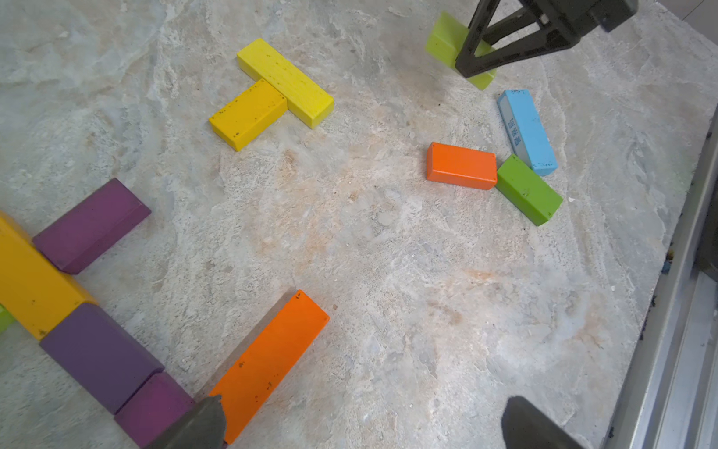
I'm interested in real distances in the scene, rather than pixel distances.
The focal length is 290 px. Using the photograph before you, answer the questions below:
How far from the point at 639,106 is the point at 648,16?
18.1 cm

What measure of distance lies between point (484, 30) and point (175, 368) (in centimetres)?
30.8

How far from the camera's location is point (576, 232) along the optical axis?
0.264 metres

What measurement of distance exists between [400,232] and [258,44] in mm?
196

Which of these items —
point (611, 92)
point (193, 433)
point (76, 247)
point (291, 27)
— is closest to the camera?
point (193, 433)

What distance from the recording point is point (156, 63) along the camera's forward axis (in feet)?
0.845

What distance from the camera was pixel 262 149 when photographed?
0.244 metres

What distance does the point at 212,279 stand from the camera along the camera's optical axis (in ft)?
0.664

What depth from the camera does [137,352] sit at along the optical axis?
0.170 m

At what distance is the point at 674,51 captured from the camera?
39.1cm

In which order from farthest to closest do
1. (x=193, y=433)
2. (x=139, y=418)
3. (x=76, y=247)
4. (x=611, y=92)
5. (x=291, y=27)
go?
(x=611, y=92) > (x=291, y=27) > (x=76, y=247) > (x=139, y=418) > (x=193, y=433)

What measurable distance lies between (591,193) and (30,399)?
0.448 meters

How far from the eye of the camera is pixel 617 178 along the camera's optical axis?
0.296 m

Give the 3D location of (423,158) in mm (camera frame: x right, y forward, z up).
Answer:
(58, 266, 55)

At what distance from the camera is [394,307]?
0.702ft

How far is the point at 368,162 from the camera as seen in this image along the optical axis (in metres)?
0.255

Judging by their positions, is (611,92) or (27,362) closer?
(27,362)

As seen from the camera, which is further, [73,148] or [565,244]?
[565,244]

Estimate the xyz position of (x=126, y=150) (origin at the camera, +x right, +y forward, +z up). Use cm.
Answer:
(-17.3, 22.7, 5.2)

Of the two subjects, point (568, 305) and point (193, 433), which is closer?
point (193, 433)

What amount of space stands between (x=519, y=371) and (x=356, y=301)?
5.17 inches

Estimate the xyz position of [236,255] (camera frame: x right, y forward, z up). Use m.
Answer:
(-0.087, 0.211, -0.021)

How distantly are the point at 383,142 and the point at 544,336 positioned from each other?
199 millimetres
